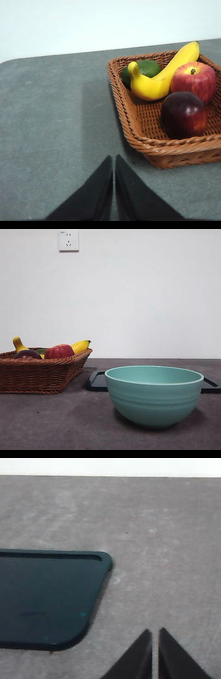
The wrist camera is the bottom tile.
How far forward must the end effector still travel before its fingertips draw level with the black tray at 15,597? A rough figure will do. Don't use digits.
Nineteen centimetres
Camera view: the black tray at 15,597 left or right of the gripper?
Left
